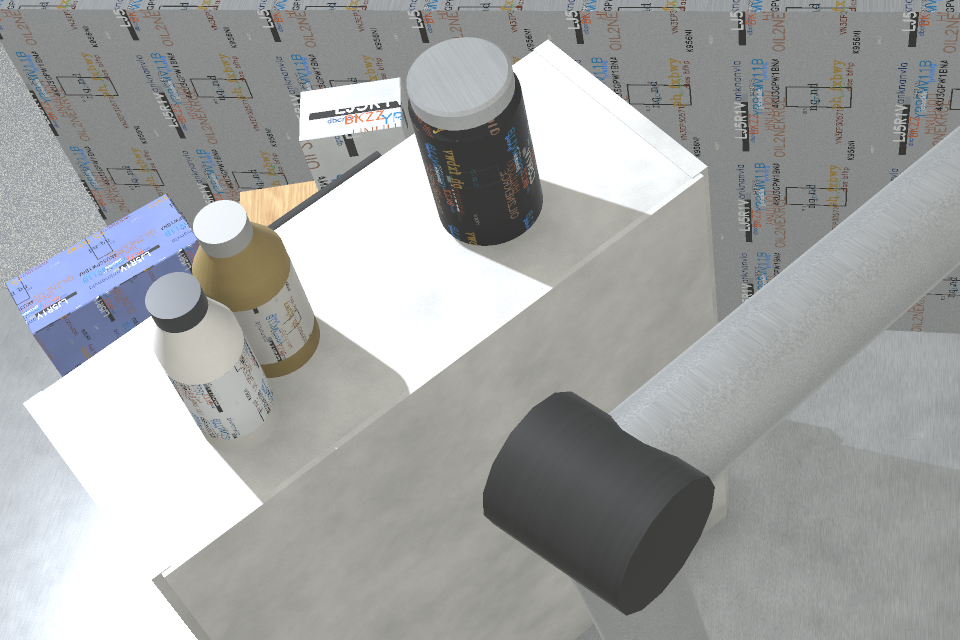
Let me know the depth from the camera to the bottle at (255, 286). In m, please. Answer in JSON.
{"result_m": 0.86}
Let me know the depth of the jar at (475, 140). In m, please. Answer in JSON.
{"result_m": 0.87}
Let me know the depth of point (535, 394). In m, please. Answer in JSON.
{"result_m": 1.00}
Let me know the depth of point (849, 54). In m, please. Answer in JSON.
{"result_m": 1.54}
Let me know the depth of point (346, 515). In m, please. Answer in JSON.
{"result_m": 0.95}
